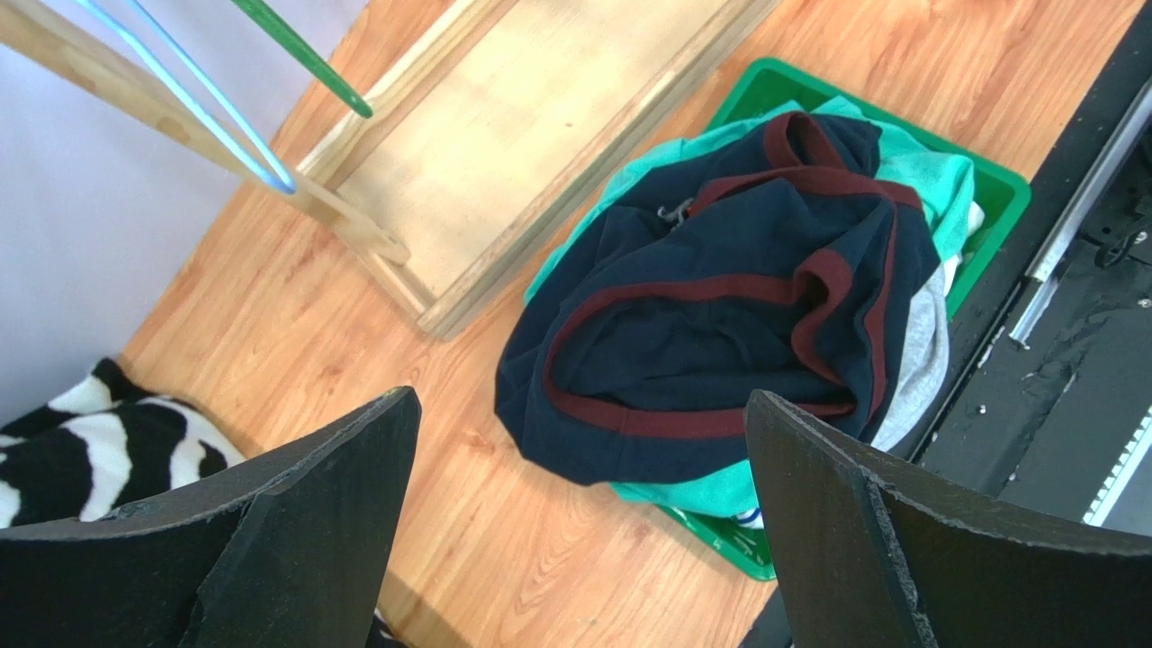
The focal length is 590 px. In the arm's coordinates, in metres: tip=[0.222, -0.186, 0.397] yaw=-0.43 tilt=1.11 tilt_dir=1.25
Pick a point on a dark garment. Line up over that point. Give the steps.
Dark garment: at (722, 304)
Where the gripper would land: (663, 438)
Offset right in the image ≈ 0.040 m
Offset up in the image ≈ 0.085 m
Image right, in the arm's axes = (cos(yaw), sin(yaw)) = (cos(-0.43), sin(-0.43)) = (0.909, -0.417)
Image up, in the arm's axes = (-sin(yaw), cos(yaw)) = (0.417, 0.909)
Move = offset right × image right + offset up × image up = 0.040 × (0.909, -0.417) + 0.085 × (0.417, 0.909) = (0.072, 0.061) m
New position = tip + move = (0.222, -0.186) + (0.072, 0.061) = (0.294, -0.125) m
Distance to move = √(0.072² + 0.061²) = 0.094 m
Lined up before moving (within 0.02 m)? 0.094 ≥ 0.02, so no
